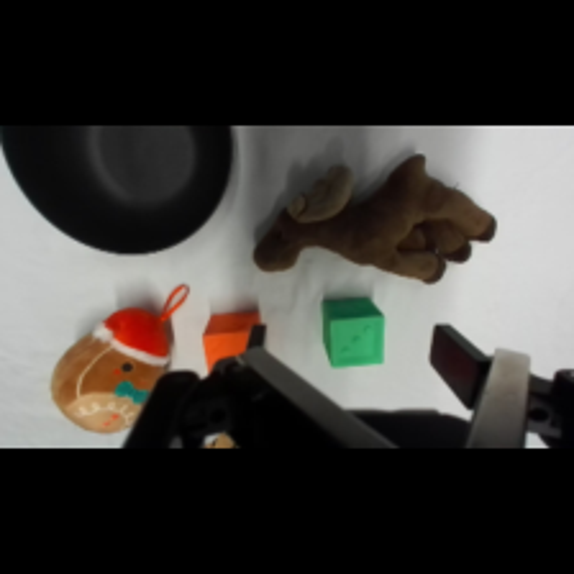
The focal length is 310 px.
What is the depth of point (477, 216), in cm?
29.2
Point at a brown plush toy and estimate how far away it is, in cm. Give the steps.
Location: (377, 224)
Edge pixels: (286, 208), (496, 224)
Size in pixels = √((496 - 286)² + (224 - 208)²) = 211 px
True size ≈ 20.5 cm
Distance from the camera = focal length × true size / size in pixels = 310 × 20.5 / 211 = 30.1 cm
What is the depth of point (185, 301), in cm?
34.5
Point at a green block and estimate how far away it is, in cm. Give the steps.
Location: (352, 331)
Edge pixels: (352, 298), (352, 365)
Size in pixels = 365 - 298 = 67 px
True size ≈ 7.2 cm
Distance from the camera = focal length × true size / size in pixels = 310 × 7.2 / 67 = 33.3 cm
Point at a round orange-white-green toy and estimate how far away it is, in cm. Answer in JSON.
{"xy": [108, 365], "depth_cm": 28.8}
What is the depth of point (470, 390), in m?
0.119
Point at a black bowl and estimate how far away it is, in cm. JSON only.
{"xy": [121, 180], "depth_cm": 30.0}
